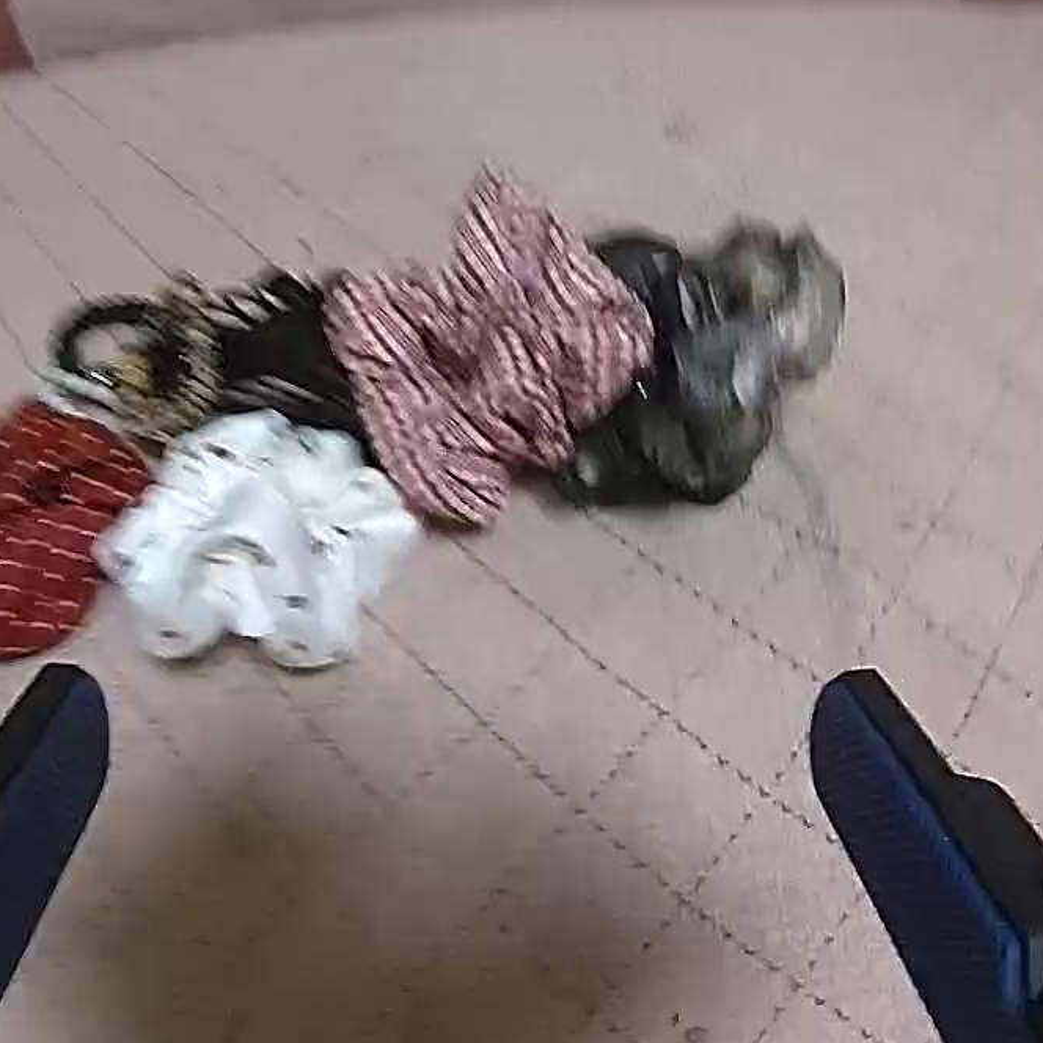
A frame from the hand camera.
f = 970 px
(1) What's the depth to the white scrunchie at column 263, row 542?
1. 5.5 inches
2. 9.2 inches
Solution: 2
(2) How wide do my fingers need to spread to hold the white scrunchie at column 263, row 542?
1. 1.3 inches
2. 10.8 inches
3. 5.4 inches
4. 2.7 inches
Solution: 4
